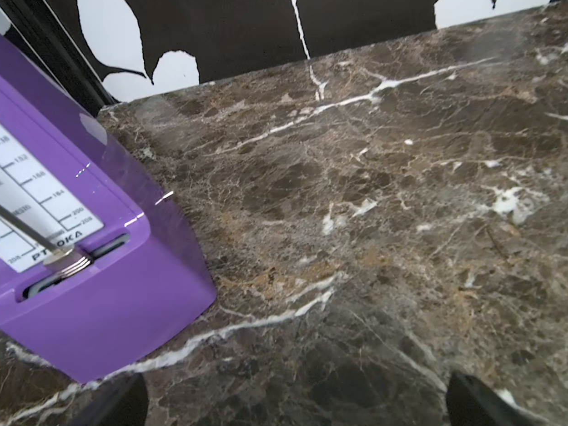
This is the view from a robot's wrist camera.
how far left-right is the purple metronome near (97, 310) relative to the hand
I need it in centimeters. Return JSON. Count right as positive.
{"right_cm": -10.7}

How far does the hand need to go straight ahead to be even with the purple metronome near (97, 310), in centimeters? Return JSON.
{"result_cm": 6.2}

